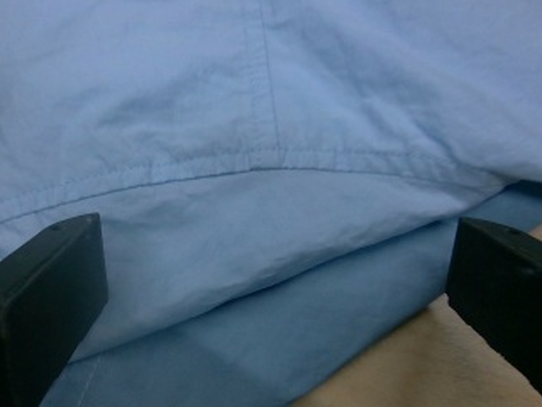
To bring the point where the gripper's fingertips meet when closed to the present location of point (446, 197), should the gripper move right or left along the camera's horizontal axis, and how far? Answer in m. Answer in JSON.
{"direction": "right", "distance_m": 0.045}

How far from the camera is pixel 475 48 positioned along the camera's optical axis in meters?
0.110

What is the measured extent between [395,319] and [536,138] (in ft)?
0.196

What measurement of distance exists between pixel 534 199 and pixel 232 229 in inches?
3.21

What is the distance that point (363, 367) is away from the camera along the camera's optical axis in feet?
0.298

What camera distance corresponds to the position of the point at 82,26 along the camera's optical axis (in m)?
0.103

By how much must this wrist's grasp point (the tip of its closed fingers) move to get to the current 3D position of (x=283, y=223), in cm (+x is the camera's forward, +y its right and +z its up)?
(-2.2, 0.3, 0.2)

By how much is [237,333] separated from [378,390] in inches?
1.64

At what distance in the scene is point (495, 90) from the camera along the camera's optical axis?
0.105m

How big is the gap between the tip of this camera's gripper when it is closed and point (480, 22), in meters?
0.087

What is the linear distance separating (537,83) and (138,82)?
111mm

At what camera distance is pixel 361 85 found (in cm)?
10.3

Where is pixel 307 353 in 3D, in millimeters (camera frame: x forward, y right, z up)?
(87, 8, -35)

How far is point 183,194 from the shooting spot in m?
0.091

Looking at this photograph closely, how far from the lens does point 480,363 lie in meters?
0.097

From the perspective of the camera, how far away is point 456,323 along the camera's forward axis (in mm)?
95

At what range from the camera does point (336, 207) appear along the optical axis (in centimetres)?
9.3

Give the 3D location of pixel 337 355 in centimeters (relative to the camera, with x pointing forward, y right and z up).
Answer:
(8.7, 1.5, -3.5)

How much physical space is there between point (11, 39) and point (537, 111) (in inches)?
5.87

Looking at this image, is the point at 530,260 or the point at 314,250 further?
the point at 314,250

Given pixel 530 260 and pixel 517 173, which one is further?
pixel 517 173

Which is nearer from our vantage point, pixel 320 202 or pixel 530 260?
pixel 530 260

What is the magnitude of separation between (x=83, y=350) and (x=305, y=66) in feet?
0.303

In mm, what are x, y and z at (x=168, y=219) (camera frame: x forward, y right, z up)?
(90, -26, -4)

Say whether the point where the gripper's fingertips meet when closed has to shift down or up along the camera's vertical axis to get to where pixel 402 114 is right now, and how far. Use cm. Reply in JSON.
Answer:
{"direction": "up", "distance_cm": 3.0}
